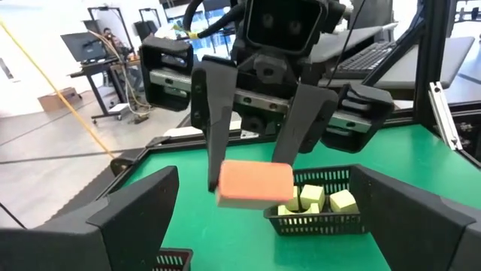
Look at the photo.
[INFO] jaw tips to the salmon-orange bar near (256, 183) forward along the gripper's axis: 2.2 centimeters
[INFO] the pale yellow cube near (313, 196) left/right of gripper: right
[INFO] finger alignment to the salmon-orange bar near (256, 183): left 0.2 centimeters, down 1.4 centimeters
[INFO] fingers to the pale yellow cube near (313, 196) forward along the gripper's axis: 24.5 centimeters
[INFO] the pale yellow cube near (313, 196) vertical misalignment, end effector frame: down 16.9 centimeters
